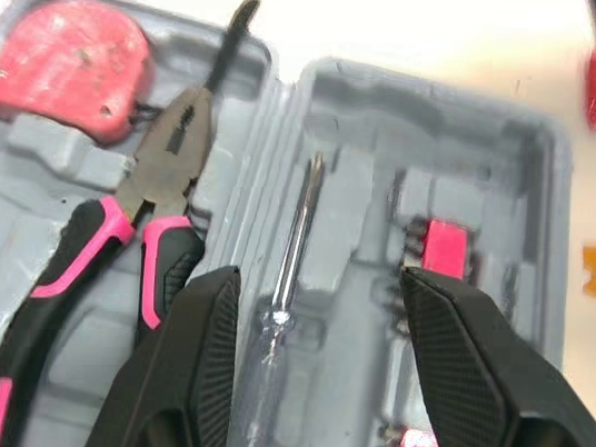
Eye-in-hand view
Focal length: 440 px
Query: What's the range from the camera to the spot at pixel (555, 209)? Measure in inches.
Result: 7.4 inches.
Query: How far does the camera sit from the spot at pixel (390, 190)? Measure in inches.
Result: Estimated at 7.3 inches.
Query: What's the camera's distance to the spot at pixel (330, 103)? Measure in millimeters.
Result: Depth: 196 millimeters.
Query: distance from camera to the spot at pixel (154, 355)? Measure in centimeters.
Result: I'd estimate 6.4 centimeters.
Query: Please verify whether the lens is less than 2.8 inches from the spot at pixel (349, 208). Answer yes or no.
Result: no
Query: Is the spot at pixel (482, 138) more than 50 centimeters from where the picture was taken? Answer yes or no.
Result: no
